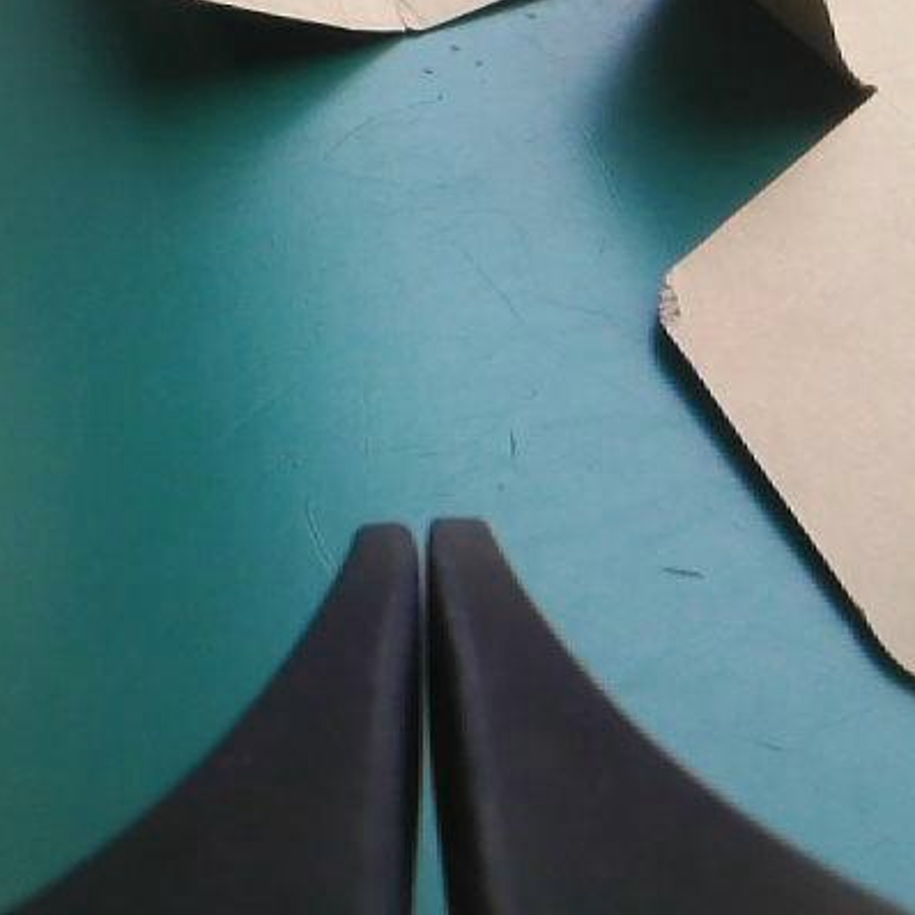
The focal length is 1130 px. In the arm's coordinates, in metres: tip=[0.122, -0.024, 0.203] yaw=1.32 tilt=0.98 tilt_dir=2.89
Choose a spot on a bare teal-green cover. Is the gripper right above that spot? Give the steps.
Bare teal-green cover: at (31, 389)
Going straight down, the gripper lands at: (431, 857)
Error right in the picture ≈ -0.102 m
Error up in the picture ≈ 0.116 m
Picture right, in the arm's axes = (cos(yaw), sin(yaw)) = (cos(1.32), sin(1.32)) = (0.248, 0.969)
Picture up, in the arm's axes = (-sin(yaw), cos(yaw)) = (-0.969, 0.248)
Move = error right × picture right + error up × picture up = -0.102 × (0.248, 0.969) + 0.116 × (-0.969, 0.248) = (-0.138, -0.070) m
New position = tip + move = (0.122, -0.024) + (-0.138, -0.070) = (-0.016, -0.094) m
Distance to move = √((-0.138)² + (-0.070)²) = 0.155 m
Lined up (within 0.02 m)? 0.155 ≥ 0.02, so no
